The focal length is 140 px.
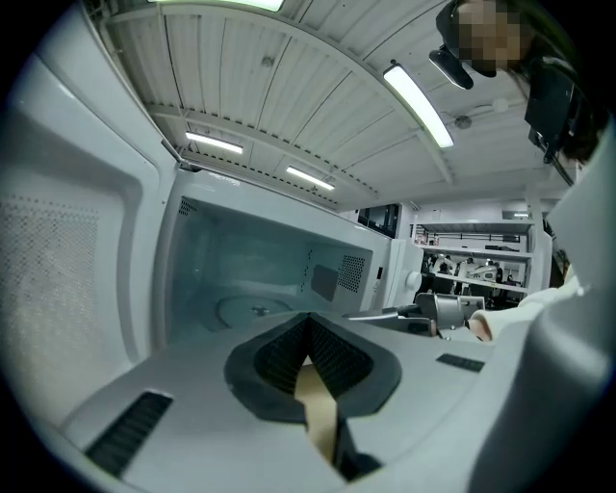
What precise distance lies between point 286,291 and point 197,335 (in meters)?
0.31

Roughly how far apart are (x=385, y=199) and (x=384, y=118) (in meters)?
2.56

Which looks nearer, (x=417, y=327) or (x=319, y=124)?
(x=417, y=327)

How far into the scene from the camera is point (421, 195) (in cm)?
305.8

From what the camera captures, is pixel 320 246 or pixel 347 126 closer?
pixel 320 246

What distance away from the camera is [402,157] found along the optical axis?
217.7 cm

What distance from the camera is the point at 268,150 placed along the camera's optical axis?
111.20 inches

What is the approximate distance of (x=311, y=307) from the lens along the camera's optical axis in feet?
1.23

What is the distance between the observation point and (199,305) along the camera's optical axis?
229 millimetres

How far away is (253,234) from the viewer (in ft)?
1.32

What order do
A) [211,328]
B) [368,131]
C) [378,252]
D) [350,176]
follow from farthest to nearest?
[350,176] > [368,131] > [378,252] > [211,328]

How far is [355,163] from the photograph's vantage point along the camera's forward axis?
9.144ft

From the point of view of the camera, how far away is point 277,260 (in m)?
0.45

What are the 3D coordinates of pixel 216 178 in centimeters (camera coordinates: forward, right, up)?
(13.0, -9.8, 6.9)

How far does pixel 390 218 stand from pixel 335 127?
3.25m

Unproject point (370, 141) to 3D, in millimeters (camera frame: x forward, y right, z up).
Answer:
(2070, 1049, 1772)

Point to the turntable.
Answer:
[252,311]

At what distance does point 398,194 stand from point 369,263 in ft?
13.88
